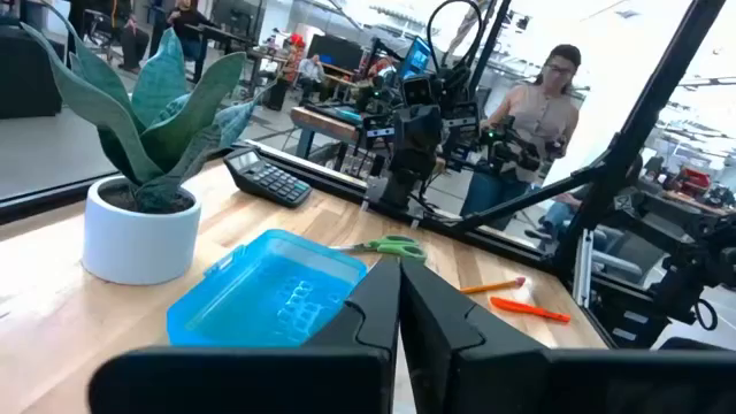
Q: What's the range from the camera to the surface at (639, 61) (cm)? Just the number.
A: 385.5
Q: Between the surface at (607, 339) and the surface at (87, 77), which is nearer the lens?
A: surface at (87, 77)
Q: Is the surface at (278, 334) in front of the surface at (694, 152), as seen from the camera? Return a boolean.
A: true
Q: Could you estimate how far the surface at (534, 52) is from the camera (cm)? Just the number.
A: 427.0
Q: What is the distance between the camera and the surface at (84, 251) (cm)? Just the number.
A: 33.8
